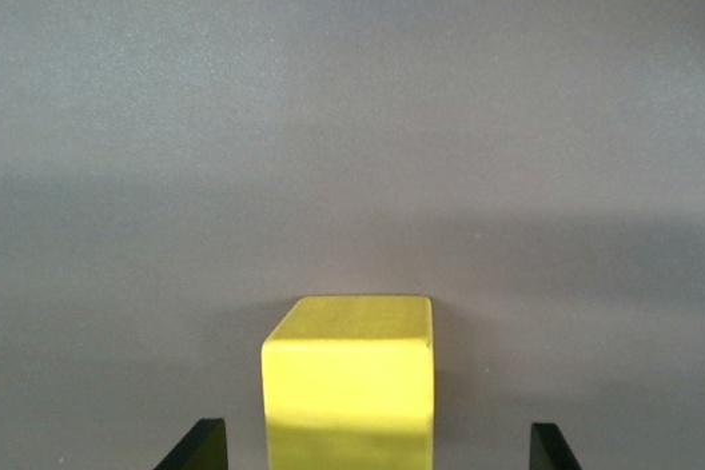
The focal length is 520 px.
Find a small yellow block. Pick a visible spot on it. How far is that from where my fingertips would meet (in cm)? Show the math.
Where the fingertips would meet: pixel (383, 435), depth ≈ 16.4 cm
Small yellow block: pixel (347, 359), depth ≈ 14.9 cm
Ahead = object depth − fingertip depth = 14.9 − 16.4 = -1.5 cm
Right of the fingertips ≈ -0.9 cm
Down from the fingertips ≈ -2.7 cm
Straight-line distance = √(ahead² + right² + down²) = √((-1.5)² + (-0.9)² + (-2.7)²) = 3.2 cm
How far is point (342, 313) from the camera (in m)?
0.174
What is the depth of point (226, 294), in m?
0.192
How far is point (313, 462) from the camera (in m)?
0.153
